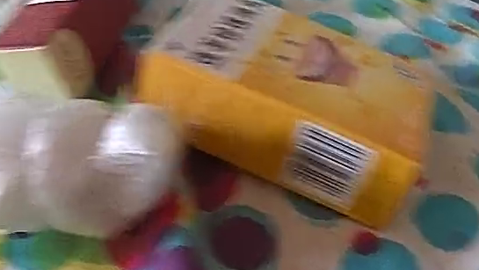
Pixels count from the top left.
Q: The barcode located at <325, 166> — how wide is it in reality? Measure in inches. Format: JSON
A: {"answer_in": 0.9}
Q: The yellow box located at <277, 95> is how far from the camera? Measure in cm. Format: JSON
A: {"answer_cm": 14.8}
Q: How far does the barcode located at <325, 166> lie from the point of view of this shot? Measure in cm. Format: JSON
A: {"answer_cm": 15.3}
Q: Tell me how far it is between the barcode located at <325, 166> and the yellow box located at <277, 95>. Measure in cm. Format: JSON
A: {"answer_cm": 2.5}
